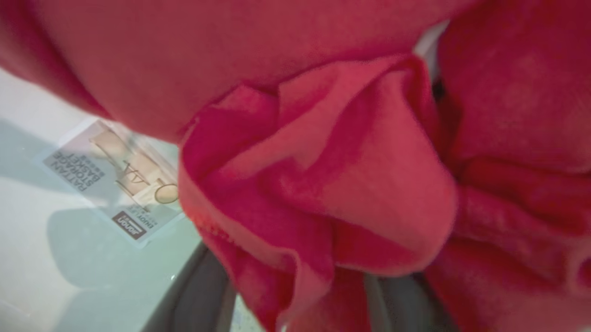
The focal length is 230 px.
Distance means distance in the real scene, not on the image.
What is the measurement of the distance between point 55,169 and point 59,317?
0.270ft

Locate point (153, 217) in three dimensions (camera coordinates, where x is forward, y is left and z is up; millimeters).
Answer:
(128, 82, -34)

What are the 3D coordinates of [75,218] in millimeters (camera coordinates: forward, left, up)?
(116, 119, -33)

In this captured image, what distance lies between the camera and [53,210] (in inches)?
4.35

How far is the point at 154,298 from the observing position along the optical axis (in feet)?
0.46

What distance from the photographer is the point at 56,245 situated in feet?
0.37

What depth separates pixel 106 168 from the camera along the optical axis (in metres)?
0.11

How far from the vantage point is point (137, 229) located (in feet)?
0.42

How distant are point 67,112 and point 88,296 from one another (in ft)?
0.34

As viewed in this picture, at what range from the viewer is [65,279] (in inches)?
4.58

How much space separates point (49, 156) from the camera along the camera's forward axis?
104mm

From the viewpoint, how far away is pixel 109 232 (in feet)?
0.41

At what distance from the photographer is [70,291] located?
117mm

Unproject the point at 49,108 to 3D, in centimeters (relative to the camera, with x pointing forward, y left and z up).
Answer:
(9.7, 11.4, 2.3)

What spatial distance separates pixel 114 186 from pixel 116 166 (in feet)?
0.04
